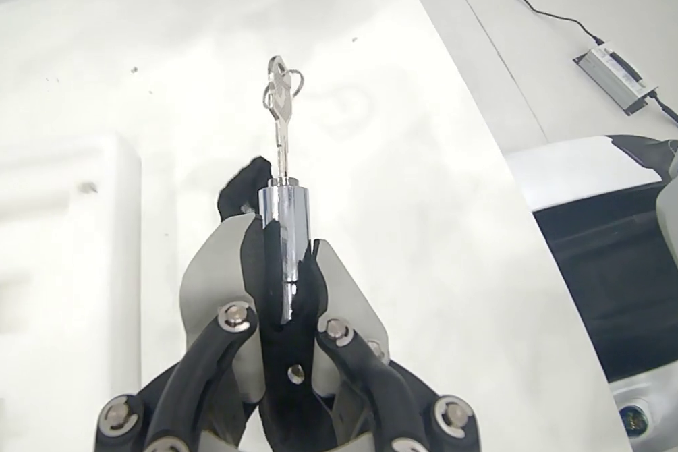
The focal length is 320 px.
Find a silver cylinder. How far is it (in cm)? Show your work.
Position in the image: (285, 204)
Edges: (282, 184), (289, 321)
Size in pixels = √((289 − 282)² + (321 − 184)²) = 137 px
Physical size ≈ 4.8 cm
Distance = focal length × physical size ÷ size in pixels = 320 × 4.8 ÷ 137 = 11.2 cm
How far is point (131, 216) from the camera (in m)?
0.287
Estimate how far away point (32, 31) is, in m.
0.391
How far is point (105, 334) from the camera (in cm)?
22.8
